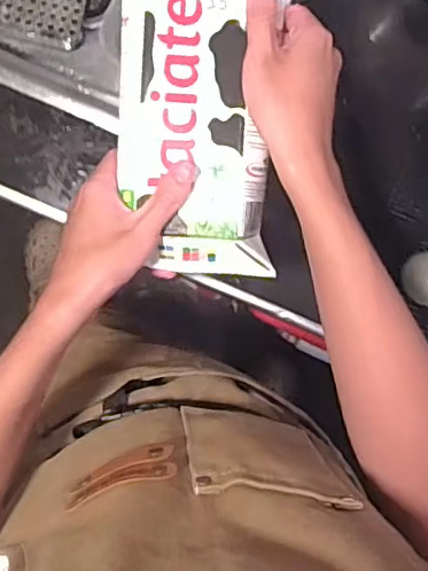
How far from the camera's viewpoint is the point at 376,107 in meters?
0.72

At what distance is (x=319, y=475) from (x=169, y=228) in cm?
20.4

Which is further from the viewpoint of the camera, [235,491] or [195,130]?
[195,130]

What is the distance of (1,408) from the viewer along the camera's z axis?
1.407ft

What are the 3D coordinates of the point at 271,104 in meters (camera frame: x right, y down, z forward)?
(0.040, -0.126, 0.442)

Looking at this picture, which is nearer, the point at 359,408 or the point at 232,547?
the point at 232,547

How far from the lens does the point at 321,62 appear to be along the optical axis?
451 mm

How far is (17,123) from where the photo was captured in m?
0.71

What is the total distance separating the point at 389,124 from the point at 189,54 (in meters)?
0.34

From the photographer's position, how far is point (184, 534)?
33.5 cm

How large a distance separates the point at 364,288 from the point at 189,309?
1.04m

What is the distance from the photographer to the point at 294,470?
16.26 inches

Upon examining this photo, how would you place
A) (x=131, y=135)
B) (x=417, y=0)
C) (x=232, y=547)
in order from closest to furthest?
(x=232, y=547) → (x=131, y=135) → (x=417, y=0)

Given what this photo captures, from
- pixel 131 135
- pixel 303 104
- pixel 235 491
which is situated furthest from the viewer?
pixel 131 135

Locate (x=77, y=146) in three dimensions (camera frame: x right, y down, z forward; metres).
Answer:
(-0.155, -0.159, 0.724)

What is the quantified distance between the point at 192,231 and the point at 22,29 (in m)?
0.55

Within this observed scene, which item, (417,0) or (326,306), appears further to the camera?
(417,0)

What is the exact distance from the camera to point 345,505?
38.9 centimetres

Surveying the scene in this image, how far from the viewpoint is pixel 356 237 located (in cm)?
44.6

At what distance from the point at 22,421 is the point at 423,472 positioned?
271 millimetres

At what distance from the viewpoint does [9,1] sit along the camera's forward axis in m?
0.85

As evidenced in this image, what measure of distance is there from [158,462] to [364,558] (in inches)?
5.15

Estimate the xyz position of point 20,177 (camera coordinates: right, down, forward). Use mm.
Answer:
(-220, -123, 724)
